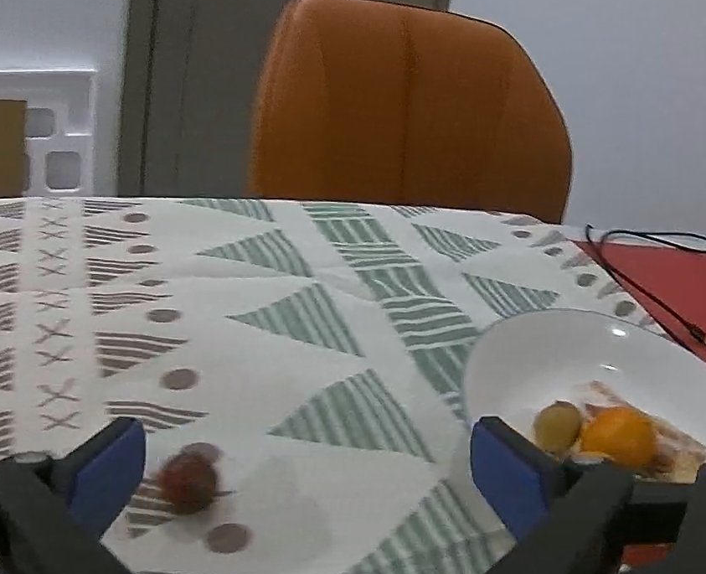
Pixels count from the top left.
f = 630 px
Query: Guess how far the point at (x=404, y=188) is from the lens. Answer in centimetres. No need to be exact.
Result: About 83 centimetres from the camera.
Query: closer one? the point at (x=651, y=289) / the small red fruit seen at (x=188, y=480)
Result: The small red fruit seen at (x=188, y=480) sits closer.
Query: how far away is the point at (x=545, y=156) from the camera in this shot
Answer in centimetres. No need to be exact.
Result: Approximately 83 centimetres.
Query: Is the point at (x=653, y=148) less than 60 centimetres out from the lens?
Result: nope
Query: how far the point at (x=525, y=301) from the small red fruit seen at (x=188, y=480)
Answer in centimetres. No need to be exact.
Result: Roughly 30 centimetres in a straight line.
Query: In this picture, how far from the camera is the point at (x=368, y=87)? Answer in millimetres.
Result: Somewhere near 747 millimetres.
